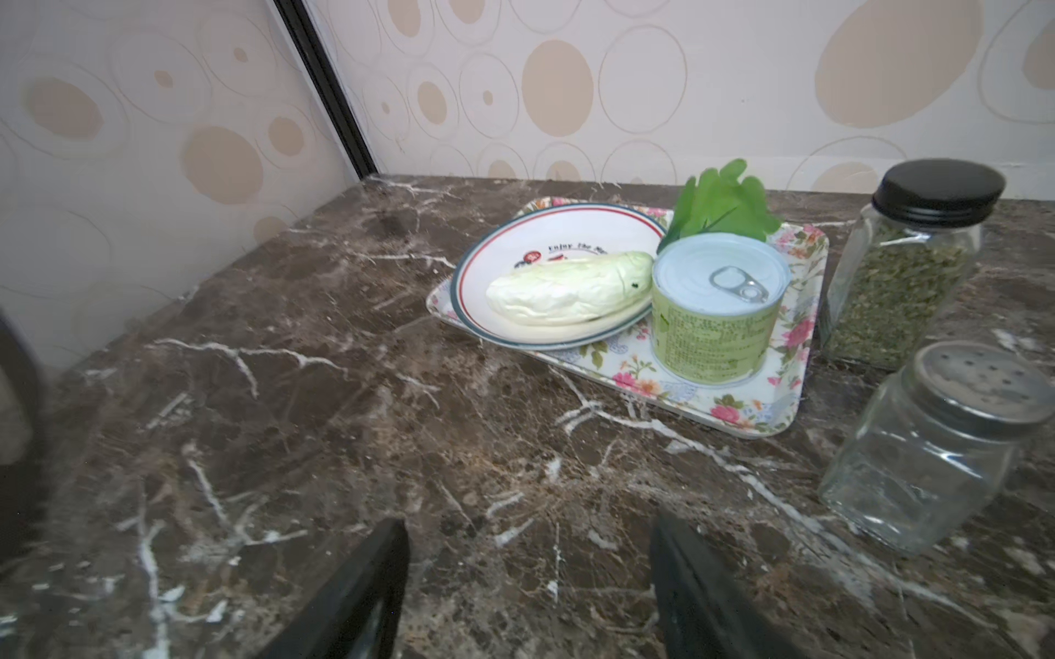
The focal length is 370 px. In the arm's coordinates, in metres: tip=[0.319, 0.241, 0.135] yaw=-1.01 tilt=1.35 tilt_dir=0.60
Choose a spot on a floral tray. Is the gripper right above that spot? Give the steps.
Floral tray: at (795, 393)
Going straight down, the gripper lands at: (575, 649)
Offset right in the image: about 0.140 m
Offset up in the image: about 0.097 m
Image right, in the arm's axes = (cos(yaw), sin(yaw)) = (cos(-1.01), sin(-1.01)) = (0.532, -0.847)
Image up, in the arm's axes = (-sin(yaw), cos(yaw)) = (0.847, 0.532)
Move = offset right * image right + offset up * image up = 0.140 * (0.532, -0.847) + 0.097 * (0.847, 0.532) = (0.157, -0.067) m
New position = tip + move = (0.319, 0.241) + (0.157, -0.067) = (0.476, 0.174) m
Length of the move = sqrt(0.157^2 + (-0.067)^2) = 0.171 m
Lined up (within 0.02 m)? 0.171 >= 0.02, so no
